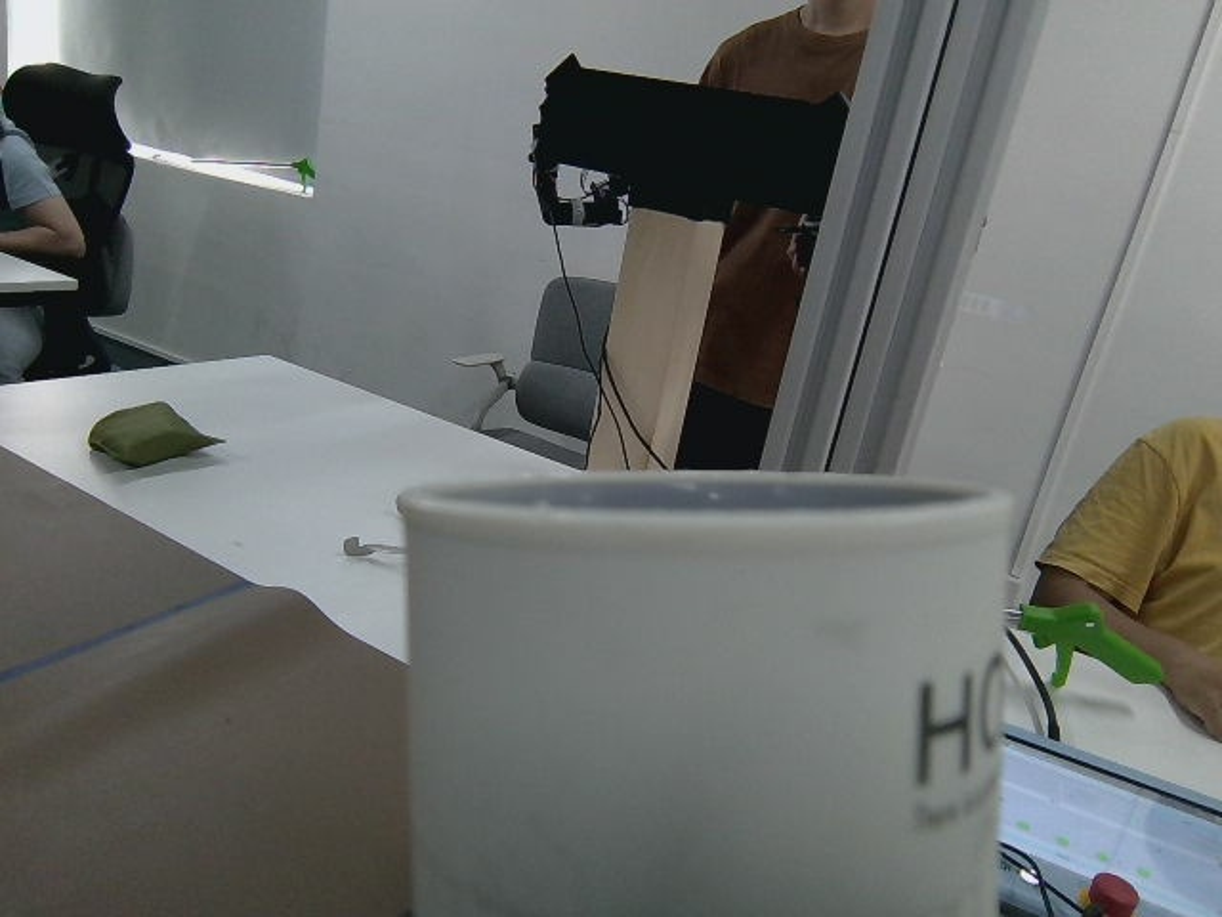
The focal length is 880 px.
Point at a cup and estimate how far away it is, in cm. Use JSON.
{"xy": [707, 692], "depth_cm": 12.3}
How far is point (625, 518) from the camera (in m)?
0.116
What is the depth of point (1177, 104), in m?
1.875
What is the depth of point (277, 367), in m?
1.532
